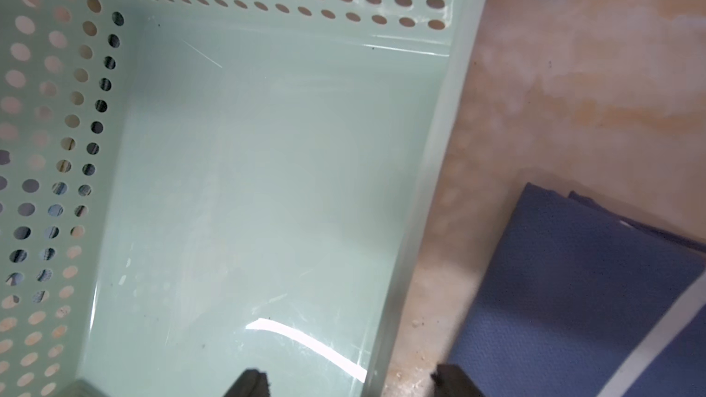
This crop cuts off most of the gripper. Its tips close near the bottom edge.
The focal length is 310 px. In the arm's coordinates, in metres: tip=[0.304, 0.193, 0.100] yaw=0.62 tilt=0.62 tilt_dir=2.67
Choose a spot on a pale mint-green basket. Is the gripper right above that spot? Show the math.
Pale mint-green basket: pixel (210, 119)
Spot straight below the gripper: (353, 384)
Error right in the image ≈ -0.116 m
Error up in the image ≈ 0.117 m
Image right, in the arm's axes = (cos(yaw), sin(yaw)) = (cos(0.62), sin(0.62)) = (0.814, 0.581)
Image up, in the arm's axes = (-sin(yaw), cos(yaw)) = (-0.581, 0.814)
Move = error right × image right + error up × image up = -0.116 × (0.814, 0.581) + 0.117 × (-0.581, 0.814) = (-0.162, 0.028) m
Target = tip + move = (0.304, 0.193) + (-0.162, 0.028) = (0.142, 0.221) m
Distance to move = √((-0.162)² + 0.028²) = 0.164 m
Lined up (within 0.02 m)? 0.164 ≥ 0.02, so no
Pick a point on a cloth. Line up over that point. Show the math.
Cloth: pixel (593, 295)
Spot straight below the gripper: (353, 384)
Error right in the image ≈ 0.093 m
Error up in the image ≈ 0.021 m
Image right, in the arm's axes = (cos(yaw), sin(yaw)) = (cos(0.62), sin(0.62)) = (0.814, 0.581)
Image up, in the arm's axes = (-sin(yaw), cos(yaw)) = (-0.581, 0.814)
Move = error right × image right + error up × image up = 0.093 × (0.814, 0.581) + 0.021 × (-0.581, 0.814) = (0.064, 0.071) m
Target = tip + move = (0.304, 0.193) + (0.064, 0.071) = (0.368, 0.264) m
Distance to move = √(0.064² + 0.071²) = 0.096 m
Lined up before moving (within 0.02 m)? 0.096 ≥ 0.02, so no
